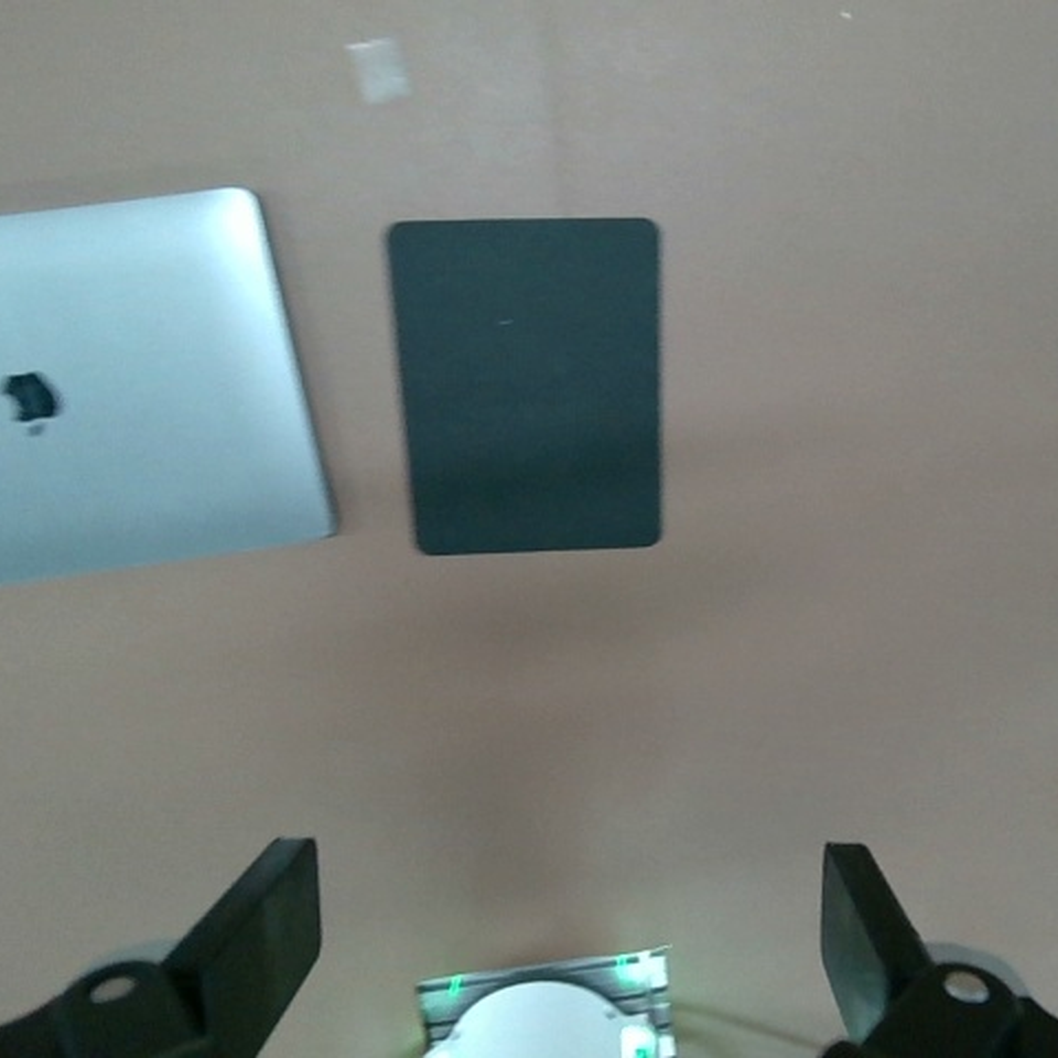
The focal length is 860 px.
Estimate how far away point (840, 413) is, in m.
0.559
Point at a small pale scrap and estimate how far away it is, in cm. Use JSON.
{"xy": [382, 78], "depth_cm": 47.5}
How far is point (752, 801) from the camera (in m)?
0.649
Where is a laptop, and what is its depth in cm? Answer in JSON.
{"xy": [113, 417], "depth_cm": 51.0}
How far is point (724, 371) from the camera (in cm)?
54.3
